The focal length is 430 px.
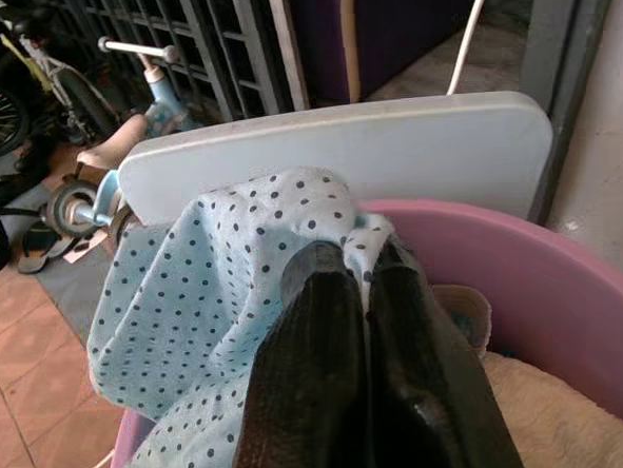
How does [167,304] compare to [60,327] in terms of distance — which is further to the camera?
[60,327]

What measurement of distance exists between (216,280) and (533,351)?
27.4 centimetres

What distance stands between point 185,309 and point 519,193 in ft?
0.96

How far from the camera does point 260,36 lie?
3.267 ft

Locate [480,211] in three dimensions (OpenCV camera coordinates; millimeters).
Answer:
(122, -16, 307)

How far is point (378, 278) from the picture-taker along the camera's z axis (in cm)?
7.3

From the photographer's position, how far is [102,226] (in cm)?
129.2

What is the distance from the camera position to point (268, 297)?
10.4cm

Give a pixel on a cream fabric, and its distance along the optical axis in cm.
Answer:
[548,424], 26.4 cm

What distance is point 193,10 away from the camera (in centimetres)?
103.4

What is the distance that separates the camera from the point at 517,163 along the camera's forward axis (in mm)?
329

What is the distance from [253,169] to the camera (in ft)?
1.12

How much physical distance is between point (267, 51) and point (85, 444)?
954 mm

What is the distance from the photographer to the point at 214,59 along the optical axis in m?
1.13

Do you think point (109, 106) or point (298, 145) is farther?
point (109, 106)

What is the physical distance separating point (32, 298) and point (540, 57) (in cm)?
128.2

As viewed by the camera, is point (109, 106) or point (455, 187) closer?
point (455, 187)

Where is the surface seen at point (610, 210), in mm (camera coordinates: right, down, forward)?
(492, -39, 693)
